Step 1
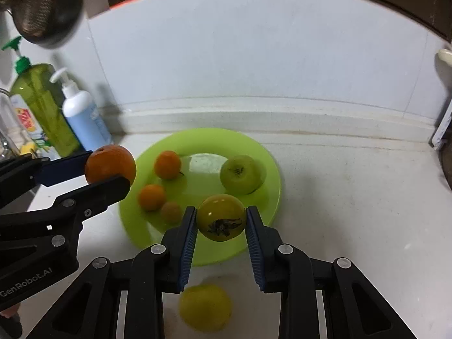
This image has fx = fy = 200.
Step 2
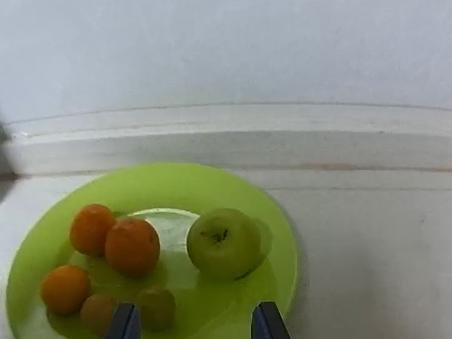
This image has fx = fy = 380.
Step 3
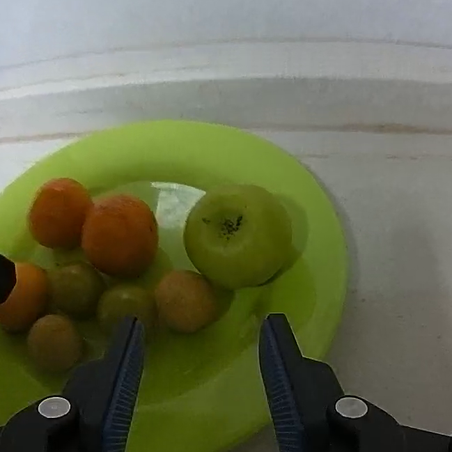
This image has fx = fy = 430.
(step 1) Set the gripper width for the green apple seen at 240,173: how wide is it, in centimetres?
4.9cm
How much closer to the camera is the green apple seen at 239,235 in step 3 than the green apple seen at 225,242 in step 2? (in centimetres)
6.2cm
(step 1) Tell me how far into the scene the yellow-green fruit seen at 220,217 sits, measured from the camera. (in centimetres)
10.9cm
